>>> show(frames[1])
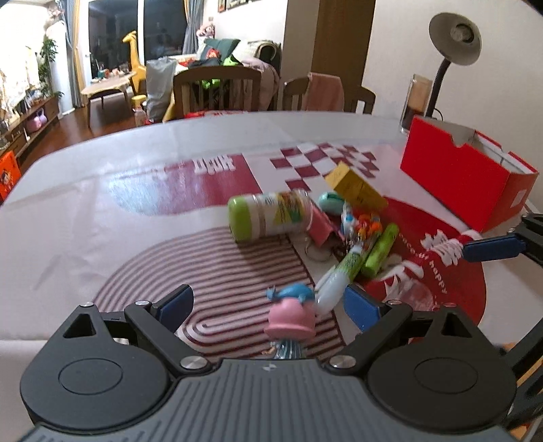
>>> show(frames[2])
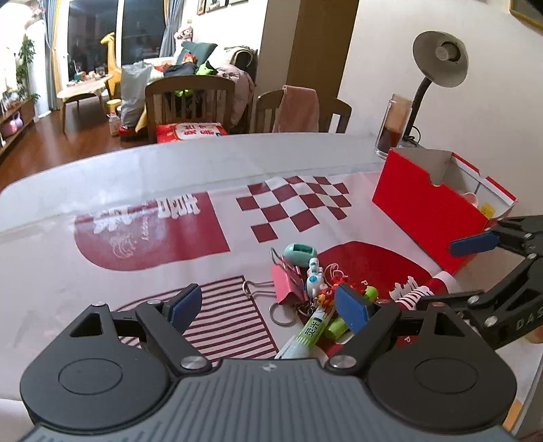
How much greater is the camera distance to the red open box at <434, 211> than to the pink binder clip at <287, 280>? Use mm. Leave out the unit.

68

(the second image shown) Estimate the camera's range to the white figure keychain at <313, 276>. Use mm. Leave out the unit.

257

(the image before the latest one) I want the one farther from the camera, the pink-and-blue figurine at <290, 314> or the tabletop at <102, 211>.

tabletop

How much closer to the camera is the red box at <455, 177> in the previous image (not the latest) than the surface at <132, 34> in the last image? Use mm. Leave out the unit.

2548

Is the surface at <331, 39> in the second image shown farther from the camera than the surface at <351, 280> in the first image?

yes

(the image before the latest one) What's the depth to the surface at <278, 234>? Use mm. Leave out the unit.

257

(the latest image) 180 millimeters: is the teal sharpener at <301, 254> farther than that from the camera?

yes

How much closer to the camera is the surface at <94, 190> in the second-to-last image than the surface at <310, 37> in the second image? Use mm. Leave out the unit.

1404

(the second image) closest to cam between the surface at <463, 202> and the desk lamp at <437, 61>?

surface at <463, 202>

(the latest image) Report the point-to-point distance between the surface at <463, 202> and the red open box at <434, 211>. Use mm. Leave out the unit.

55

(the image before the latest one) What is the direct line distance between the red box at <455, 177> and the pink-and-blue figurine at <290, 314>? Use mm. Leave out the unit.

337

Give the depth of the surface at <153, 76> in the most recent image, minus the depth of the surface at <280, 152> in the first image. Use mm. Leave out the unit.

1490

